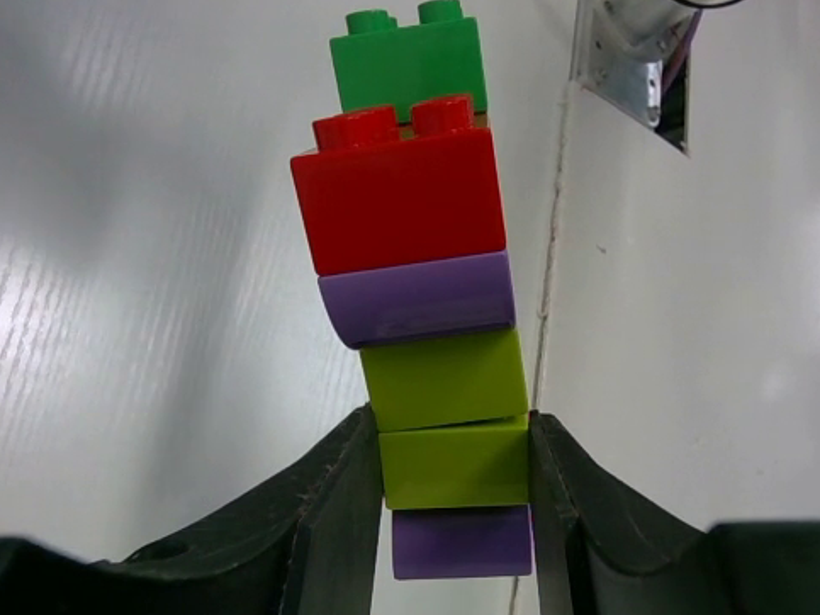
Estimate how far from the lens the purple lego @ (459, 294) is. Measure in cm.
11.2cm

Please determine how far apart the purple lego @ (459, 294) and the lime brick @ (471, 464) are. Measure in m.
0.043m

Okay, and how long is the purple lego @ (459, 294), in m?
0.031m

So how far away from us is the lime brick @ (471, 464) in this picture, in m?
0.139m

